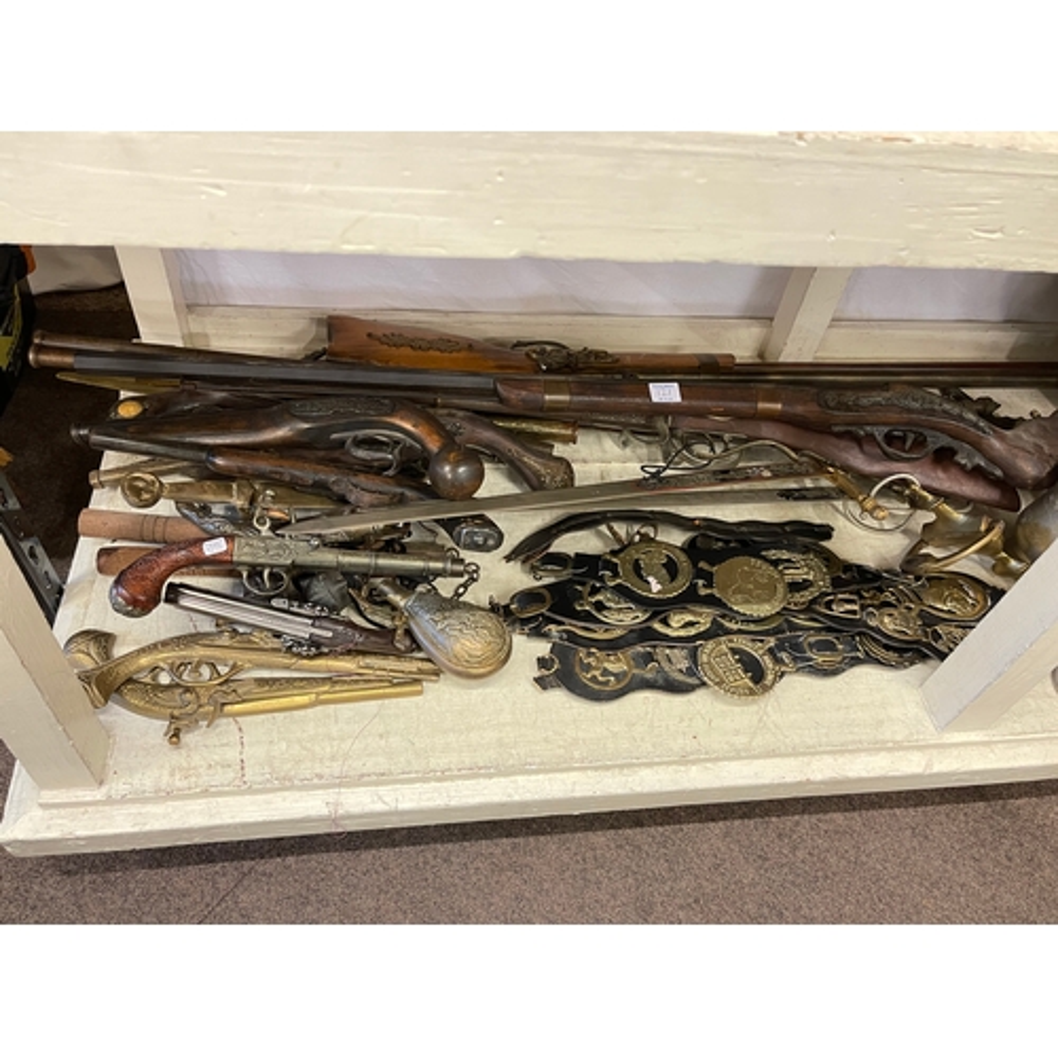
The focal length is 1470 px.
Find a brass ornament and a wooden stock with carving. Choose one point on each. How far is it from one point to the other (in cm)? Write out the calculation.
Brass ornament: pixel (739, 665), depth: about 149.0 cm
Wooden stock with carving: pixel (491, 354), depth: about 163.3 cm
Difference in the image plane: about 41.9 cm
Depth difference = 163.3 - 149.0 = 14.3 cm
Straight-line distance = sqrt(difference in the image plane^2 + depth difference^2) = sqrt(41.9^2 + 14.3^2) = 44.3 cm
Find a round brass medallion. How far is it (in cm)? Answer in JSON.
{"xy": [750, 587], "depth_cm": 152.7}
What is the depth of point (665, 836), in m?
1.629
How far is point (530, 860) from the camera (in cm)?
160.5
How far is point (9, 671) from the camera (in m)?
1.214
